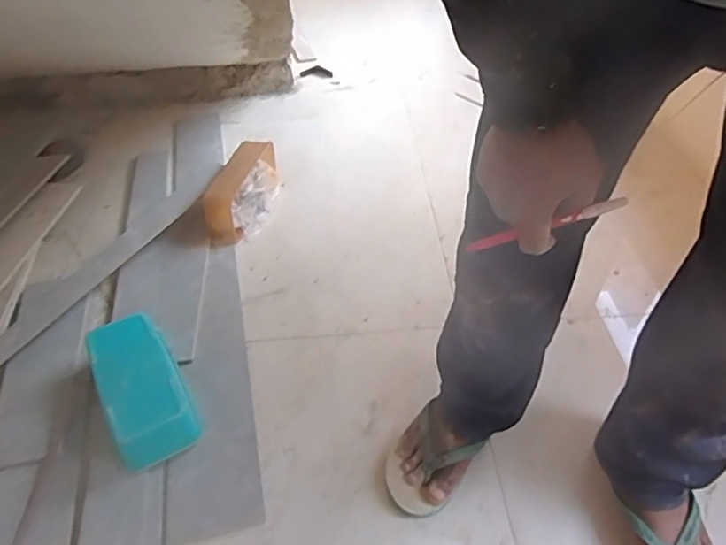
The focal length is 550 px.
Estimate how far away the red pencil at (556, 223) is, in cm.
50.7
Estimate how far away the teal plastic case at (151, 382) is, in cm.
88.4
